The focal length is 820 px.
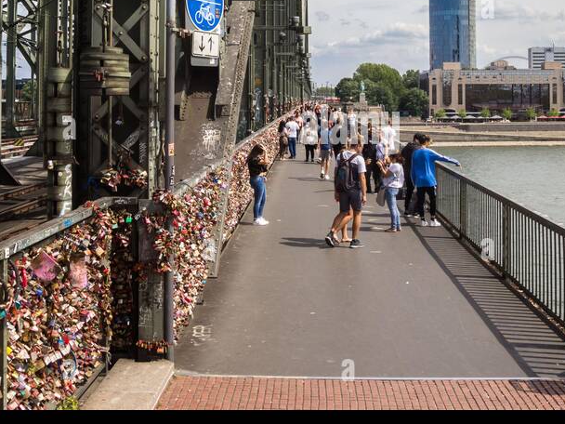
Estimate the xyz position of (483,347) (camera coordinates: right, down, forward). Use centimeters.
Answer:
(174, 117, 706)

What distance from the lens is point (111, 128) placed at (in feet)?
21.8

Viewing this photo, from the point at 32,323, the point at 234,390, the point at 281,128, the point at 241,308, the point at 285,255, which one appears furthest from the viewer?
the point at 281,128

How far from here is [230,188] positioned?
41.1 ft

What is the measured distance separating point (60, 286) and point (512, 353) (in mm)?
3833

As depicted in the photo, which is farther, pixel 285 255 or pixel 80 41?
pixel 285 255

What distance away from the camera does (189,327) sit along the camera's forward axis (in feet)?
25.7

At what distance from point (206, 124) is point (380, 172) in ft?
17.6

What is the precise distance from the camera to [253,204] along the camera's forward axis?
15937mm

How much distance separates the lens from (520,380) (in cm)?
625

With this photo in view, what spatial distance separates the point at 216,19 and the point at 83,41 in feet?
3.73

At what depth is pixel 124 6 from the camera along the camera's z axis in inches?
263

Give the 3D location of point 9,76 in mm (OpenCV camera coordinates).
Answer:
(-13429, -6712, 41586)

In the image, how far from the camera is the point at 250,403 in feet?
19.2

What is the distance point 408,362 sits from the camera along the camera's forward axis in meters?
6.68

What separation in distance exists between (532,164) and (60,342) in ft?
205

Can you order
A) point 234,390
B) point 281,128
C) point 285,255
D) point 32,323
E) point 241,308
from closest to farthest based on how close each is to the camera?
point 32,323 < point 234,390 < point 241,308 < point 285,255 < point 281,128

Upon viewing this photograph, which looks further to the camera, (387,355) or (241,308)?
(241,308)

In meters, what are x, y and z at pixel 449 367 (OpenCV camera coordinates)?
(1.33, 1.24, 6.55)

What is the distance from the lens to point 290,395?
598cm

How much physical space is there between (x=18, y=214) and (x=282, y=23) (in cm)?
3740

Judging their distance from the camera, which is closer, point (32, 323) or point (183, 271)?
point (32, 323)

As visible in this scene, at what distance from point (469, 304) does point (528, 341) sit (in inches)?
49.0
